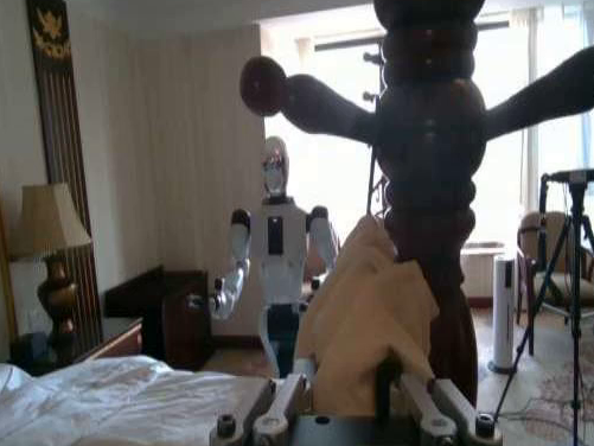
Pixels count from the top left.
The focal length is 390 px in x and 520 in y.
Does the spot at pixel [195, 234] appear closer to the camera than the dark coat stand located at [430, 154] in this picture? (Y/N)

N.

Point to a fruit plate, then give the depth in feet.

No fruit plate visible.

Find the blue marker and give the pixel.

Not found.

